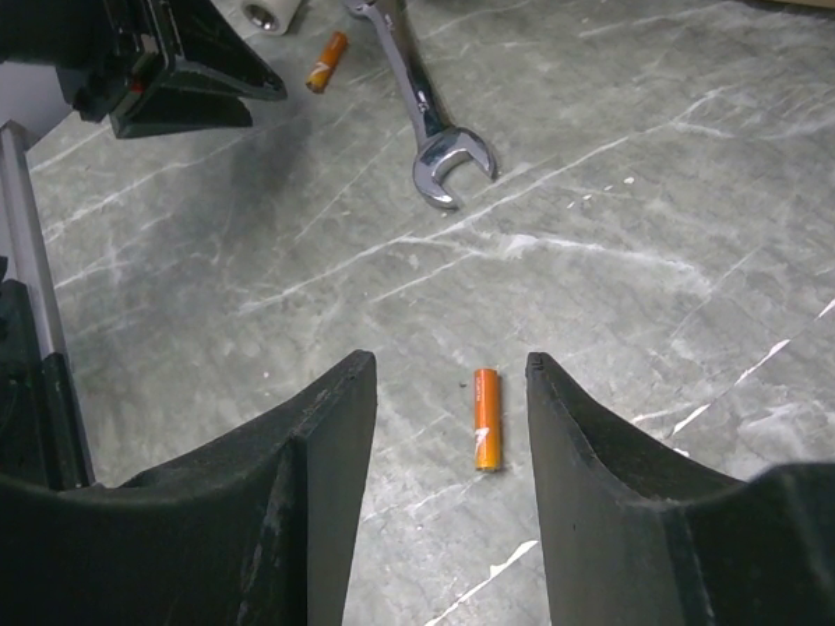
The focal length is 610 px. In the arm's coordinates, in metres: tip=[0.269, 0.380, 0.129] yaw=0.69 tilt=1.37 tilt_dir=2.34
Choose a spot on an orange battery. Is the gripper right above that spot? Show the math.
Orange battery: pixel (488, 396)
Going straight down, the gripper lands at: (565, 459)
Gap right in the picture ≈ -0.030 m
Gap up in the picture ≈ 0.027 m
Picture right, in the arm's axes = (cos(yaw), sin(yaw)) = (cos(0.69), sin(0.69)) = (0.771, 0.637)
Picture up, in the arm's axes = (-sin(yaw), cos(yaw)) = (-0.637, 0.771)
Move = gap right · picture right + gap up · picture up = -0.030 · (0.771, 0.637) + 0.027 · (-0.637, 0.771) = (-0.040, 0.002) m
Goal = tip + move = (0.269, 0.380) + (-0.040, 0.002) = (0.229, 0.382) m
Distance to move = √((-0.040)² + 0.002²) = 0.040 m
Lined up (within 0.02 m)? 0.040 ≥ 0.02, so no
